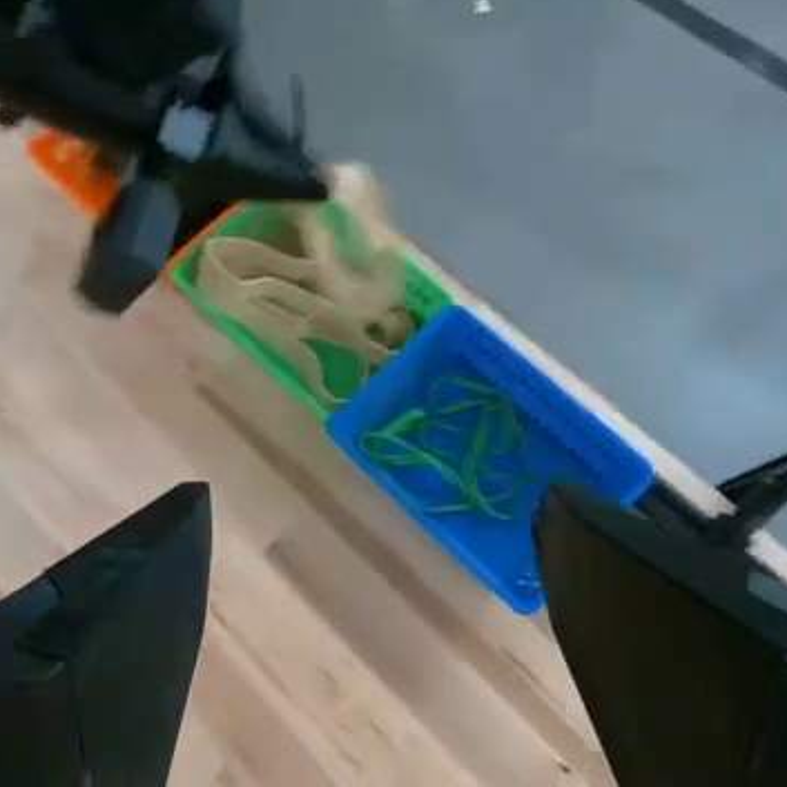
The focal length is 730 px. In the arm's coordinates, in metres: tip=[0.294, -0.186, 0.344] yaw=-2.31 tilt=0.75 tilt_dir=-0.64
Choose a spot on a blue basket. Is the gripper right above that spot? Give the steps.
Blue basket: pixel (455, 360)
Spot straight below the gripper: (383, 639)
Error right in the image: about 0.054 m
Error up in the image: about 0.174 m
Image right, in the arm's axes = (cos(yaw), sin(yaw)) = (cos(-2.31), sin(-2.31)) = (-0.674, -0.739)
Image up, in the arm's axes = (-sin(yaw), cos(yaw)) = (0.739, -0.674)
Move = error right * image right + error up * image up = 0.054 * (-0.674, -0.739) + 0.174 * (0.739, -0.674) = (0.092, -0.157) m
New position = tip + move = (0.294, -0.186) + (0.092, -0.157) = (0.386, -0.343) m
Length of the move = sqrt(0.092^2 + (-0.157)^2) = 0.182 m
Lined up (within 0.02 m)? 0.182 >= 0.02, so no
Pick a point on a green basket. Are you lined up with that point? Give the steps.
Green basket: pixel (257, 221)
Spot straight below the gripper: (383, 639)
Error right in the image: about -0.076 m
Error up in the image: about 0.266 m
Image right, in the arm's axes = (cos(yaw), sin(yaw)) = (cos(-2.31), sin(-2.31)) = (-0.674, -0.739)
Image up, in the arm's axes = (-sin(yaw), cos(yaw)) = (0.739, -0.674)
Move = error right * image right + error up * image up = -0.076 * (-0.674, -0.739) + 0.266 * (0.739, -0.674) = (0.248, -0.123) m
New position = tip + move = (0.294, -0.186) + (0.248, -0.123) = (0.542, -0.309) m
Length of the move = sqrt(0.248^2 + (-0.123)^2) = 0.277 m
Lined up (within 0.02 m)? 0.277 >= 0.02, so no
